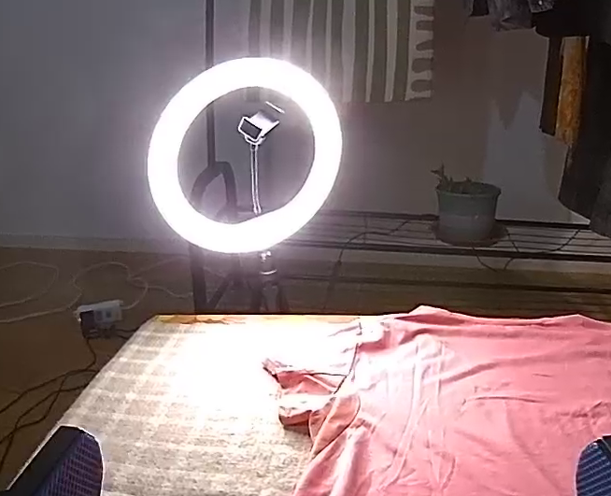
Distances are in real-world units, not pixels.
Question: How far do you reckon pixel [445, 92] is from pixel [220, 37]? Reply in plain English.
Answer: It comes to 2.1 ft.

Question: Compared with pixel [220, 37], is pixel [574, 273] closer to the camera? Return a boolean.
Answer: False

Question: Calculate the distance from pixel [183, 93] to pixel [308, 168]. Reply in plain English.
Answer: Best guess: 0.7 ft.

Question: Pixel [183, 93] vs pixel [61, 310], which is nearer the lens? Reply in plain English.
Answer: Pixel [183, 93] is nearer.

